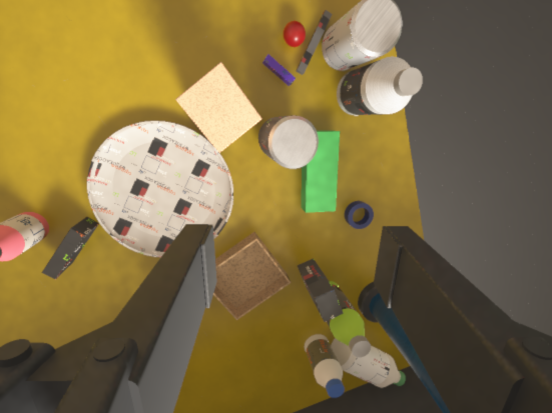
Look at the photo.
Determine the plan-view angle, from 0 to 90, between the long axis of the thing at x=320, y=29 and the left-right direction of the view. 63°
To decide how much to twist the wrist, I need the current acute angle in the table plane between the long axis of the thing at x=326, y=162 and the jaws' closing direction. 89°
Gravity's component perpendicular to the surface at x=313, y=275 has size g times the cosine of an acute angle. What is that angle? 90°
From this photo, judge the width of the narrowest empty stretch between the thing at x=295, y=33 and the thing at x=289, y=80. 3 centimeters
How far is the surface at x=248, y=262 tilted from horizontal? 0°
